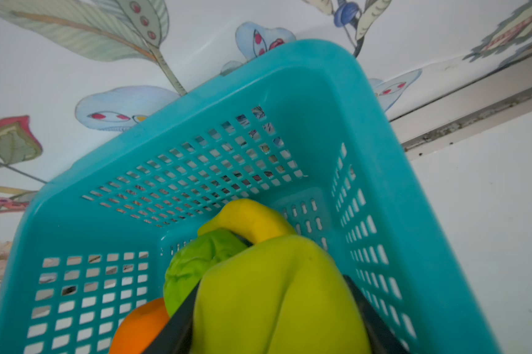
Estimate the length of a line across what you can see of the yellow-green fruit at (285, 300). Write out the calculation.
Physical span ≈ 5.5 cm
Edges: (196, 300), (354, 300)
Span in the image = 354 − 196 = 158 px
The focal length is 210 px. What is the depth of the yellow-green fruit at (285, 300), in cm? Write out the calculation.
Distance = focal length × physical span ÷ span in the image = 210 × 5.5 ÷ 158 = 7.3 cm
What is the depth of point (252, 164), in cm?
15.6
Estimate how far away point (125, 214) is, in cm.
18.9
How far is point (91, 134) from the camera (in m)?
0.140
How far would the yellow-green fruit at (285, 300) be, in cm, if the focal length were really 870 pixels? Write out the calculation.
Distance = focal length × physical span ÷ span in the image = 870 × 5.5 ÷ 158 = 30.3 cm
